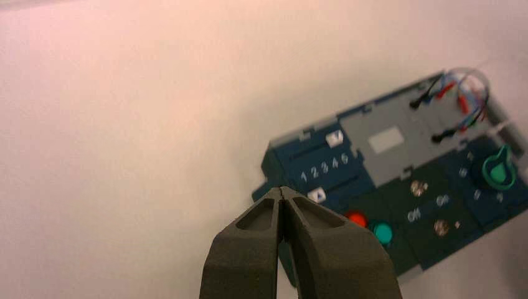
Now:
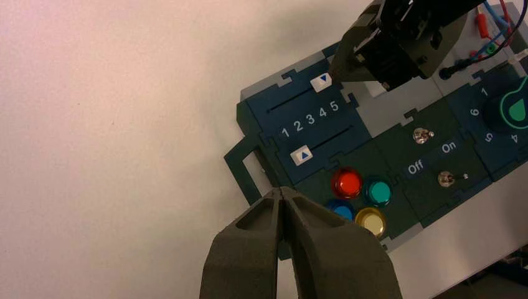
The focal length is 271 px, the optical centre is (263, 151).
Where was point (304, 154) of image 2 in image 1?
[319, 195]
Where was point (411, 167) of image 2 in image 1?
[410, 214]
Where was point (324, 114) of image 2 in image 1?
[336, 164]
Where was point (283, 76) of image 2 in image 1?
[304, 131]
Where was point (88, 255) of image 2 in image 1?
[118, 276]
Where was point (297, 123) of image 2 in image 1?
[314, 170]
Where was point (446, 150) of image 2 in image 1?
[440, 202]
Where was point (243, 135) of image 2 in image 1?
[265, 179]
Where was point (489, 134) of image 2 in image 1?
[477, 191]
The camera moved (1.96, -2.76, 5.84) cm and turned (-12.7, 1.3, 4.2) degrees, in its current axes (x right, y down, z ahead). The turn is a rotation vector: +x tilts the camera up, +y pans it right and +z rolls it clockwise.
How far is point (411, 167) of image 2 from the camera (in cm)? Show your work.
In image 1: (410, 214)
Lens distortion: small
With the camera's turn undone = (410, 214) rotated by (12.7, -1.3, -4.2) degrees = (401, 142)
Disparity in y = 142 - 167 = -25 px
Pixels from centre = 142 - 151 = -9 px
Depth = (focal length · move down - pixels from centre · move ahead) / disparity = (271 · (-2.76) - (-9) · 5.84) / (-25) = (-747.96 - (-52.56)) / (-25) = -695.4 / (-25) = 27.8 cm
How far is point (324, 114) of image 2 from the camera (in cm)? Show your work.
In image 1: (336, 164)
Lens distortion: small
With the camera's turn undone = (336, 164) rotated by (12.7, -1.3, -4.2) degrees = (329, 98)
Disparity in y = 98 - 114 = -16 px
Pixels from centre = 98 - 151 = -53 px
Depth = (focal length · move down - pixels from centre · move ahead) / disparity = (271 · (-2.76) - (-53) · 5.84) / (-16) = (-747.96 - (-309.52)) / (-16) = -438.44 / (-16) = 27.4 cm
